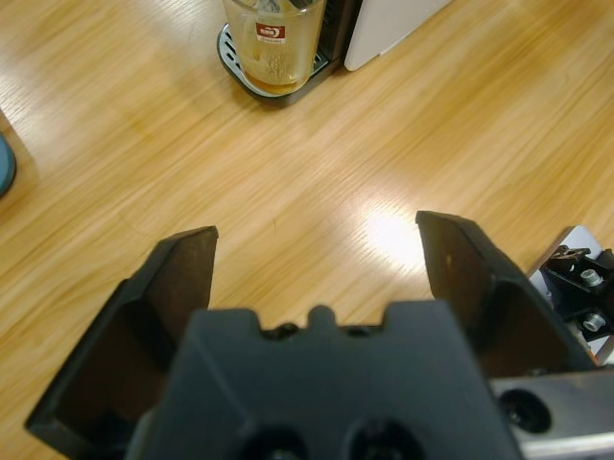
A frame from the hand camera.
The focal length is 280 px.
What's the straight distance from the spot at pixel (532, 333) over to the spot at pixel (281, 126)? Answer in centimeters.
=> Straight line: 26.0 cm.
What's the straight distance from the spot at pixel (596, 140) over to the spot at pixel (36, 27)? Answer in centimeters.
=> Straight line: 59.7 cm.
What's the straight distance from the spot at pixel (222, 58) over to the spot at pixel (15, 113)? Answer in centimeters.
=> Straight line: 19.1 cm.
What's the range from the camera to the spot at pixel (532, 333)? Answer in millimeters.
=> Depth: 70 mm.
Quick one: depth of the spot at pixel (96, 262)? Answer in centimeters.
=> The camera is 24.3 cm from the spot at pixel (96, 262).
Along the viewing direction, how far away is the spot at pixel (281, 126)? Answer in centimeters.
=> Roughly 27.3 cm from the viewpoint.
